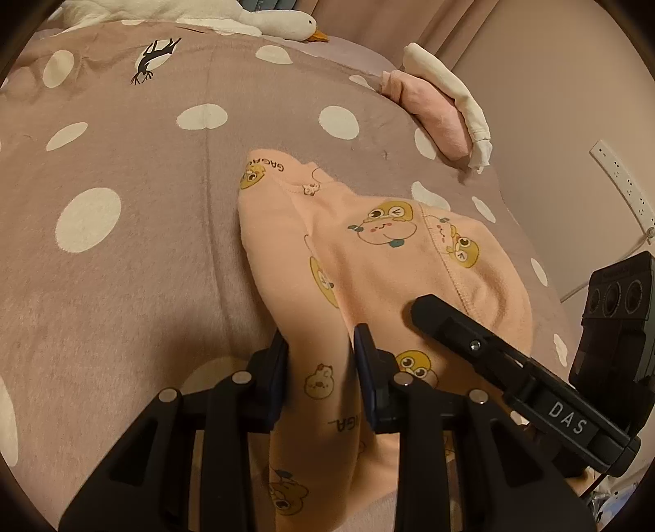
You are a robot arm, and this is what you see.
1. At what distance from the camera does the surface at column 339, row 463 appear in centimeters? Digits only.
8.4
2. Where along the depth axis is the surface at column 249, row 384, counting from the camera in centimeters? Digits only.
7.3
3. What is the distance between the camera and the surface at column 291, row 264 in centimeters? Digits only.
12.2
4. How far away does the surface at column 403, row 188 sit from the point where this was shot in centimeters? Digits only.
31.6
